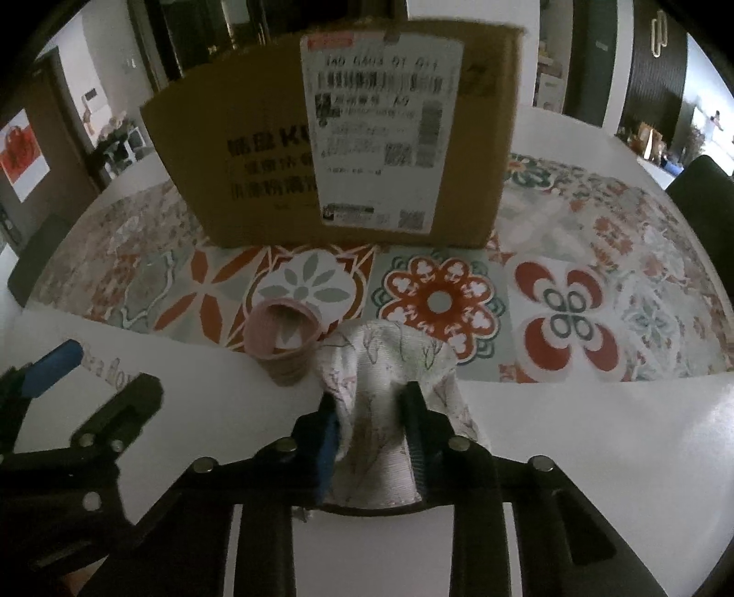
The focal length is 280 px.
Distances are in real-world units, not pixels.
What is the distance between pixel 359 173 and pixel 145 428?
0.225m

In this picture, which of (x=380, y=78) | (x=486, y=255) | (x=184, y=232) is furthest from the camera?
(x=184, y=232)

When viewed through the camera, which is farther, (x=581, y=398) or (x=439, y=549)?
(x=581, y=398)

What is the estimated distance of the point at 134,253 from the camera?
0.853 feet

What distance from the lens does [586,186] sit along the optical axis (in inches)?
9.34

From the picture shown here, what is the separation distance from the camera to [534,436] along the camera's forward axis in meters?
0.121

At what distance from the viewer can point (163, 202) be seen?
0.324 meters

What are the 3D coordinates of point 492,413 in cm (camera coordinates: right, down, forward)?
(6.3, 5.1, 13.2)

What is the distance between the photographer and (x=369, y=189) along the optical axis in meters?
0.159

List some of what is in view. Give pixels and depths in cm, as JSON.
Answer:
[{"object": "fabric pouch", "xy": [386, 368], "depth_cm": 11.1}, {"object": "patterned tablecloth", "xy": [574, 303], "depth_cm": 16.0}, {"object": "cardboard box", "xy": [257, 175], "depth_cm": 15.4}]

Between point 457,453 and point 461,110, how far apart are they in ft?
0.474

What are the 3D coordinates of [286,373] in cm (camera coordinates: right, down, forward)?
(-4.9, 3.3, 15.6)

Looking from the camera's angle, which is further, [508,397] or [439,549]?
[508,397]

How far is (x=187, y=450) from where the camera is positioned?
134 millimetres

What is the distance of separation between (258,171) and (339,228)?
7.0 cm

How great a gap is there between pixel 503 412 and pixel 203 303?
21.9 cm

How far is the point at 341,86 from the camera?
0.103m

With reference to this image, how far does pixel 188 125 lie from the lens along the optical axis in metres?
0.118
